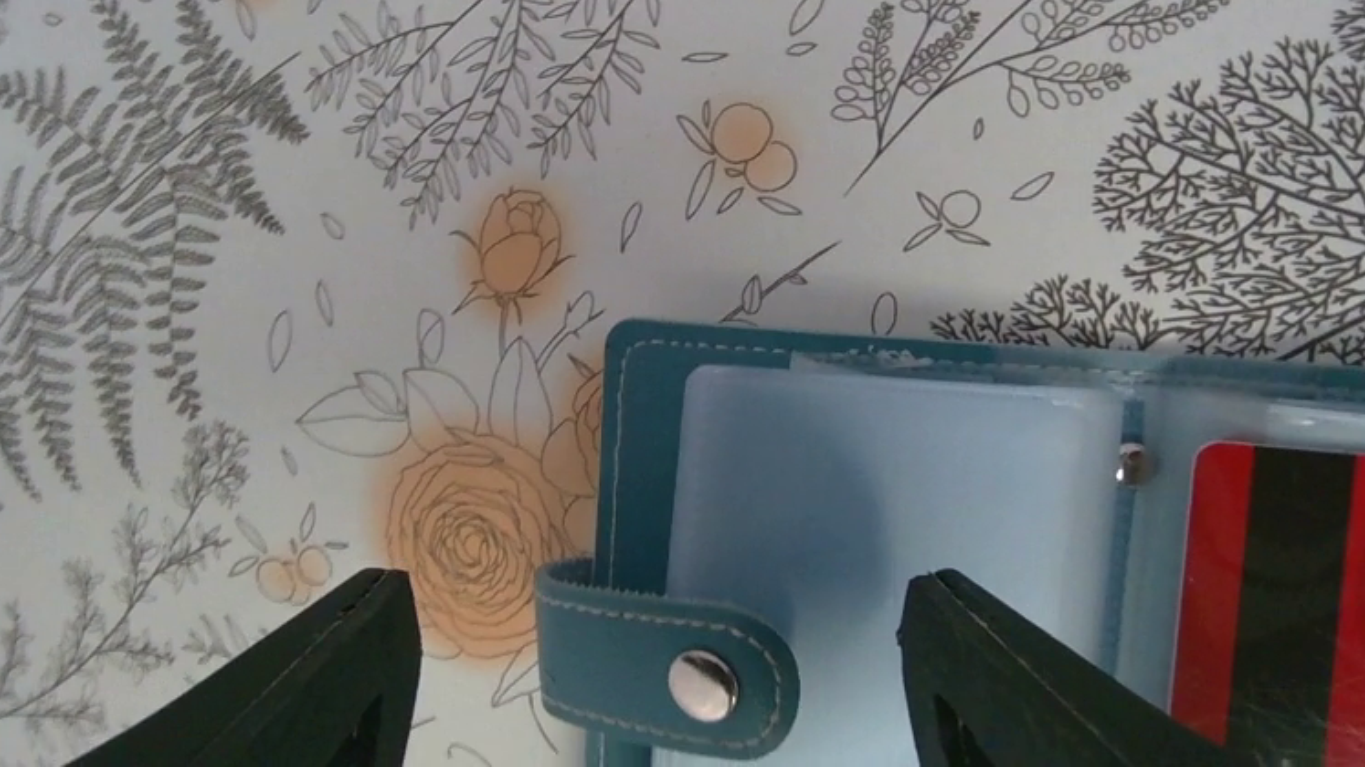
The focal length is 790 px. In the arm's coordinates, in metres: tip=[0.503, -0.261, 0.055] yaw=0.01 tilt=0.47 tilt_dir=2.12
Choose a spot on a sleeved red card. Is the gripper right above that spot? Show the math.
Sleeved red card: pixel (1292, 667)
Spot straight below the gripper: (687, 576)
Gap right in the image ≈ 0.076 m
Gap up in the image ≈ -0.011 m
Image right, in the arm's axes = (cos(yaw), sin(yaw)) = (cos(0.01), sin(0.01)) = (1.000, 0.010)
Image up, in the arm's axes = (-sin(yaw), cos(yaw)) = (-0.010, 1.000)
Move = gap right * image right + gap up * image up = 0.076 * (1.000, 0.010) + (-0.011) * (-0.010, 1.000) = (0.076, -0.010) m
New position = tip + move = (0.503, -0.261) + (0.076, -0.010) = (0.579, -0.271) m
Length of the move = sqrt(0.076^2 + (-0.010)^2) = 0.077 m
Lined up (within 0.02 m)? 0.077 >= 0.02, so no
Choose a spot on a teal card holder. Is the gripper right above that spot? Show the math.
Teal card holder: pixel (835, 464)
Spot straight below the gripper: (687, 576)
Gap right in the image ≈ 0.019 m
Gap up in the image ≈ 0.015 m
Image right, in the arm's axes = (cos(yaw), sin(yaw)) = (cos(0.01), sin(0.01)) = (1.000, 0.010)
Image up, in the arm's axes = (-sin(yaw), cos(yaw)) = (-0.010, 1.000)
Move = gap right * image right + gap up * image up = 0.019 * (1.000, 0.010) + 0.015 * (-0.010, 1.000) = (0.019, 0.015) m
New position = tip + move = (0.503, -0.261) + (0.019, 0.015) = (0.522, -0.246) m
Length of the move = sqrt(0.019^2 + 0.015^2) = 0.024 m
Lined up (within 0.02 m)? 0.024 >= 0.02, so no
